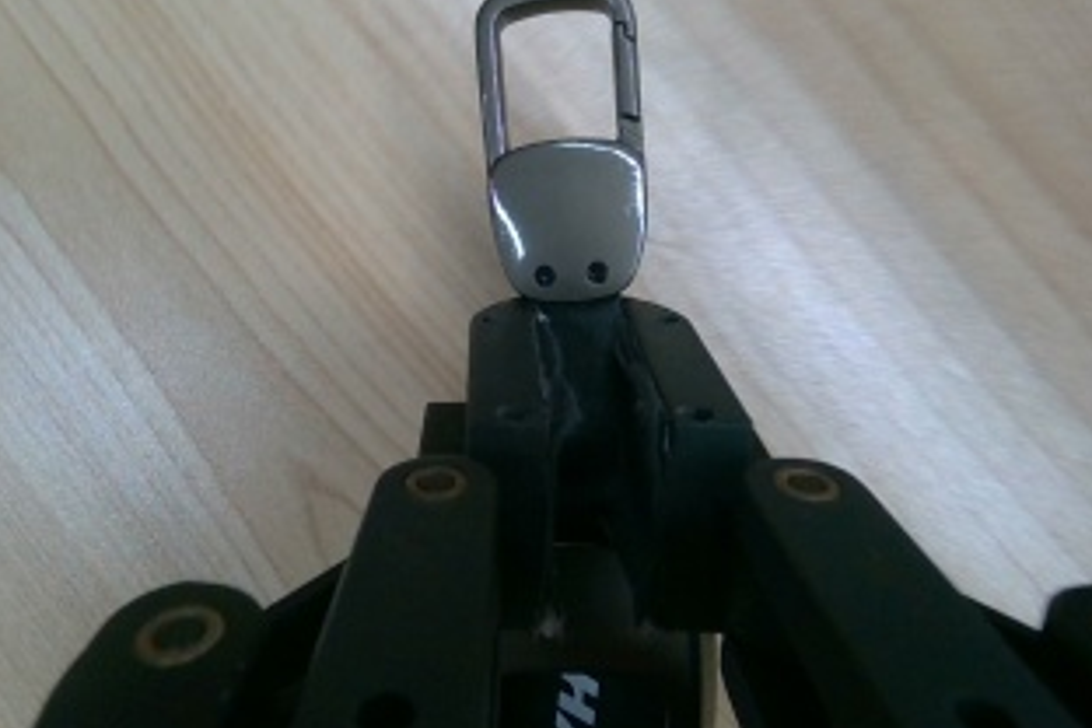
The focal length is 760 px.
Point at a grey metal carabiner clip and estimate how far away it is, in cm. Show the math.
Position in the image: (565, 190)
Opposite edges: (483, 143), (643, 133)
Apparent size = sqrt((643 - 483)**2 + (143 - 133)**2) = 160 px
Physical size ~ 1.8 cm
Depth = focal length * physical size / apparent size = 760 * 1.8 / 160 = 8.6 cm
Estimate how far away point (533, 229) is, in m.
0.08
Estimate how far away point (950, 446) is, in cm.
12.8
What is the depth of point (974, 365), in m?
0.13
